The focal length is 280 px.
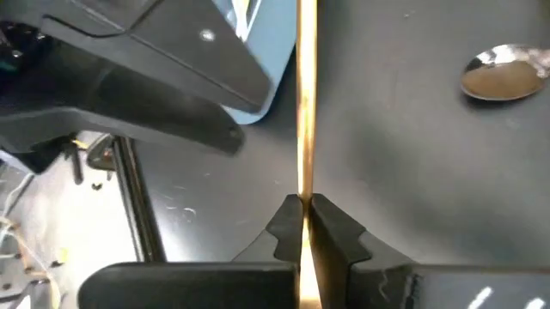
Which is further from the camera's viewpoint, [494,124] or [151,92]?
[494,124]

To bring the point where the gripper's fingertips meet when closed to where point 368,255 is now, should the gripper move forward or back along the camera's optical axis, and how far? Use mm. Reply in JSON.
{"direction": "back", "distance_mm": 49}

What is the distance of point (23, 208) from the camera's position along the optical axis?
3163mm

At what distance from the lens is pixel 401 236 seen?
0.712ft

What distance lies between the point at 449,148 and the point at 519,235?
7.0 centimetres

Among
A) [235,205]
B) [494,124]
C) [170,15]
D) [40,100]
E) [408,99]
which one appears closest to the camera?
[170,15]

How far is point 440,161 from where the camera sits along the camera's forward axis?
0.686 feet

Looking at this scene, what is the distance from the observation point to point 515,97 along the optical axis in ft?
0.60

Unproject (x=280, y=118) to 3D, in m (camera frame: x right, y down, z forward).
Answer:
(0.003, -0.041, 0.296)

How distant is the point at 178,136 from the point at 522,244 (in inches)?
8.61

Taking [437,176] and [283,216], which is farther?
[437,176]

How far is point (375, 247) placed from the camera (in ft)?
0.21

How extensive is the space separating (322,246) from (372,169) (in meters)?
0.17

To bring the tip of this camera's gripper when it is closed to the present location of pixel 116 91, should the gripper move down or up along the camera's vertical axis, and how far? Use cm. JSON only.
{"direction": "up", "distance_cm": 4.5}

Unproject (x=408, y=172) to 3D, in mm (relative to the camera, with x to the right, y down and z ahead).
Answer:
(104, 12, 221)

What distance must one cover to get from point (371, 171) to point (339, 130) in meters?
0.05

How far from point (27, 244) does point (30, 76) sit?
3.93m

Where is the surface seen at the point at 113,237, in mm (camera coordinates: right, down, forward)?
(-1207, 586, 2023)

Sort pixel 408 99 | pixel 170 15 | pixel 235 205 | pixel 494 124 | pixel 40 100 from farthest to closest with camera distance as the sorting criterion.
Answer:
pixel 235 205 > pixel 408 99 > pixel 494 124 > pixel 40 100 > pixel 170 15

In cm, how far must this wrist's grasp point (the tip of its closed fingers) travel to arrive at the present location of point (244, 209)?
20.6

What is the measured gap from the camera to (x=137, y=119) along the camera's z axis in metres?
0.11

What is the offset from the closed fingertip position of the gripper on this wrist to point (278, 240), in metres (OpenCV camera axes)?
(-0.010, 0.001, -0.042)

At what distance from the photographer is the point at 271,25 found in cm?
24.0

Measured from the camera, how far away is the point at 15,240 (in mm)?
3123

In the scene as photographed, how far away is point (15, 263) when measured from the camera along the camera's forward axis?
300.9cm

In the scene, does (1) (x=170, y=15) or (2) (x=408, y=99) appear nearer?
(1) (x=170, y=15)

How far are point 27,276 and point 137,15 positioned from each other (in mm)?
3885
